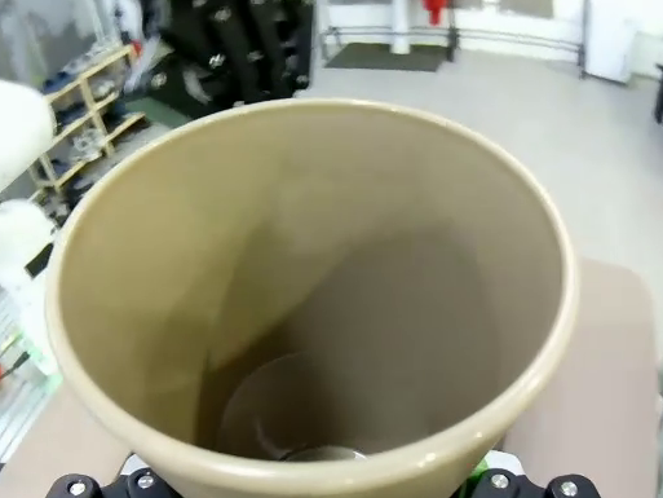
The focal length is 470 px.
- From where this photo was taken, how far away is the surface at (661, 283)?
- 1.50 meters
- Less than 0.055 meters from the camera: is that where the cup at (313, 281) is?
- No
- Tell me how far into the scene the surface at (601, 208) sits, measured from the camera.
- 1.86 meters
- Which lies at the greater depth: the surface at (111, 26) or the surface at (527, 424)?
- The surface at (111, 26)
